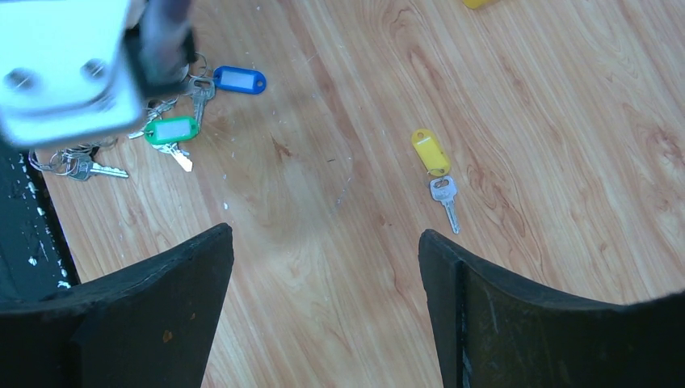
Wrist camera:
**Question:** Answer false or true: the silver key at (x=443, y=187) is to the right of the green-headed key at (x=174, y=129).
**Answer:** true

**Question:** Trimming the picture from its right side, which would disappear sooner: the green-headed key at (x=174, y=129) or the yellow-tagged key at (x=426, y=145)?
**Answer:** the yellow-tagged key

